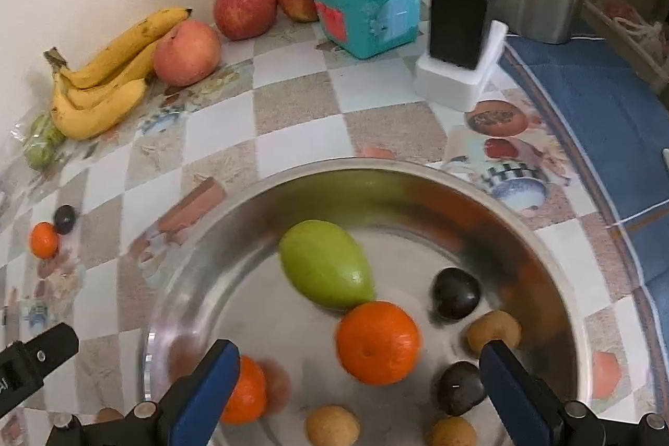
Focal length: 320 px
Q1. Ignoring the half of the frame that the black charger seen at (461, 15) is missing from, which half remains to look at, right or left?
A1. right

Q2. To move the black charger onto the spot of the green fruit seen at (322, 260) by the shortest path, which way does it go in the image, right or left?
A2. left

Q3. Which has less clearance from the photo's bottom edge, the black charger or the green fruit seen at (322, 260)?
A3. the green fruit

